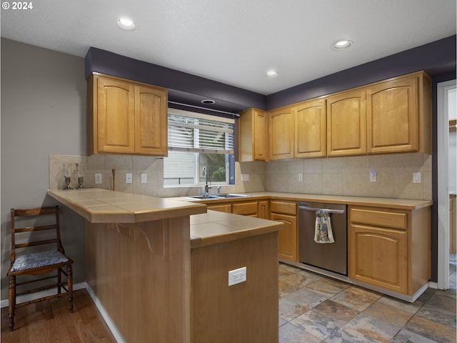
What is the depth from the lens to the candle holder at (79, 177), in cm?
269.1
